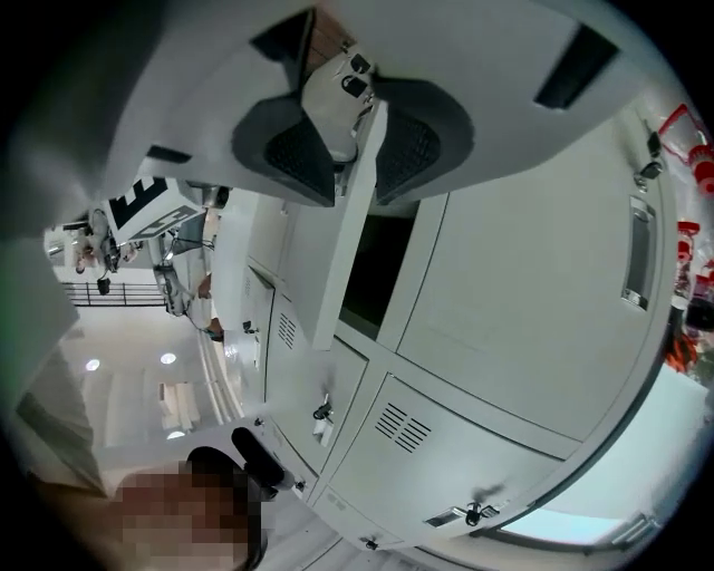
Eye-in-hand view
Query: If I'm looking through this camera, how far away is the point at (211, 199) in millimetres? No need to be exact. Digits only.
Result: 107
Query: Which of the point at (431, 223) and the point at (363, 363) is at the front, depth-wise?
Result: point at (431, 223)
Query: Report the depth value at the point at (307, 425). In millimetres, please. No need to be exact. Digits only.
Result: 305
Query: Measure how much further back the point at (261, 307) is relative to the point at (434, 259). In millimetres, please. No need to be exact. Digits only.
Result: 248
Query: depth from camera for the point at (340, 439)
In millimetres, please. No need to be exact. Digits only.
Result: 243
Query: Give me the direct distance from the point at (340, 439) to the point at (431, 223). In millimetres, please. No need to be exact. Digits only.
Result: 375
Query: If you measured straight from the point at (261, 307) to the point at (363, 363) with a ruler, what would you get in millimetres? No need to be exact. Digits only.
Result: 329
